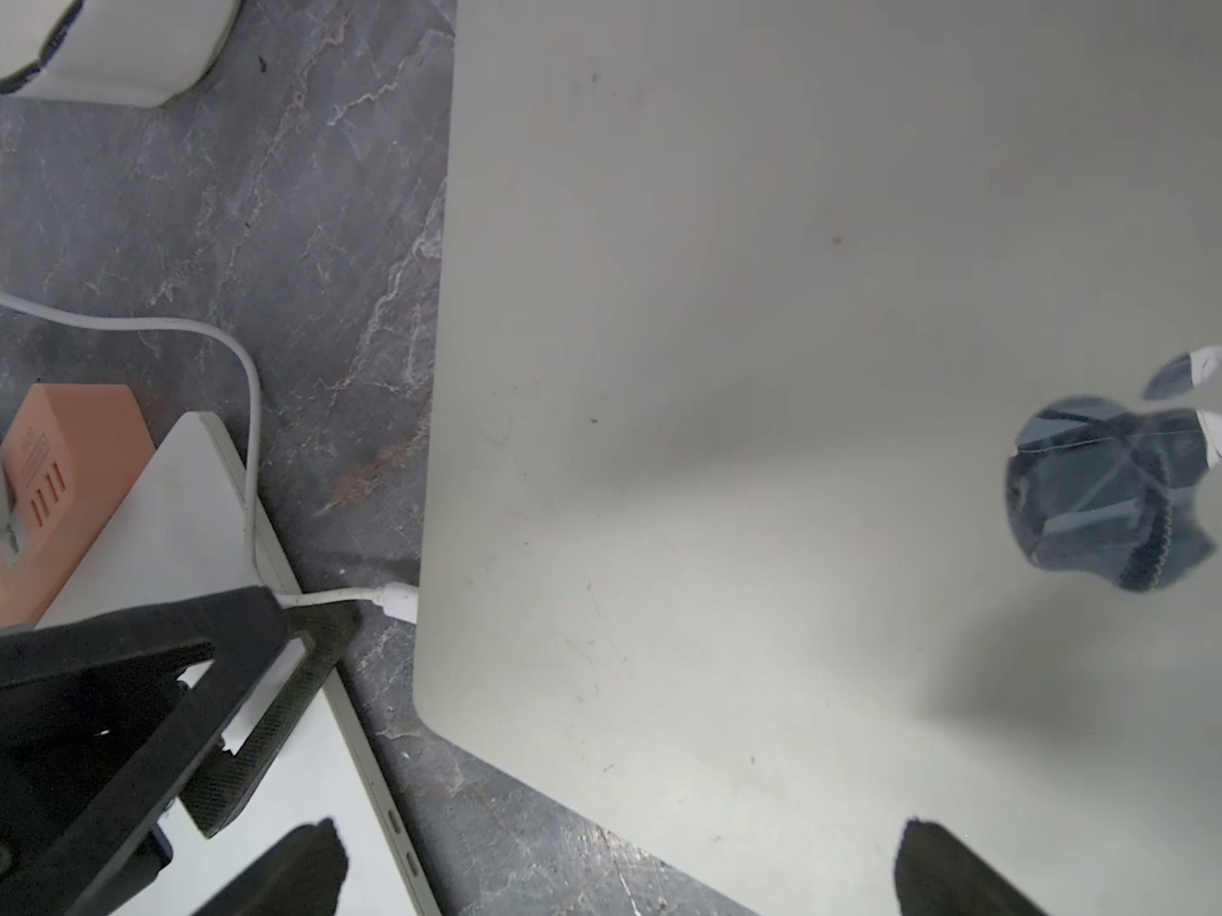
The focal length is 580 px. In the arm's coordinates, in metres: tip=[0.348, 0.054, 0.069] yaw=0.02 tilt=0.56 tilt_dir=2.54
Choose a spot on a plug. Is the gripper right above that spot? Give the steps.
Plug: pixel (397, 601)
Spot straight below the gripper: (717, 723)
Error right in the picture ≈ -0.105 m
Error up in the picture ≈ 0.013 m
Picture right, in the arm's axes = (cos(yaw), sin(yaw)) = (cos(0.02), sin(0.02)) = (1.000, 0.020)
Picture up, in the arm's axes = (-sin(yaw), cos(yaw)) = (-0.020, 1.000)
Move = error right * picture right + error up * picture up = -0.105 * (1.000, 0.020) + 0.013 * (-0.020, 1.000) = (-0.105, 0.011) m
New position = tip + move = (0.348, 0.054) + (-0.105, 0.011) = (0.243, 0.065) m
Distance to move = sqrt((-0.105)^2 + 0.011^2) = 0.106 m
Lined up (within 0.02 m)? 0.106 >= 0.02, so no
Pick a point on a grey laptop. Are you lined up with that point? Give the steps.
Grey laptop: pixel (841, 363)
Spot straight below the gripper: (717, 723)
Error right in the picture ≈ 0.024 m
Error up in the picture ≈ 0.076 m
Picture right, in the arm's axes = (cos(yaw), sin(yaw)) = (cos(0.02), sin(0.02)) = (1.000, 0.020)
Picture up, in the arm's axes = (-sin(yaw), cos(yaw)) = (-0.020, 1.000)
Move = error right * picture right + error up * picture up = 0.024 * (1.000, 0.020) + 0.076 * (-0.020, 1.000) = (0.022, 0.076) m
New position = tip + move = (0.348, 0.054) + (0.022, 0.076) = (0.370, 0.130) m
Distance to move = sqrt(0.022^2 + 0.076^2) = 0.079 m
Lined up (within 0.02 m)? 0.079 >= 0.02, so no
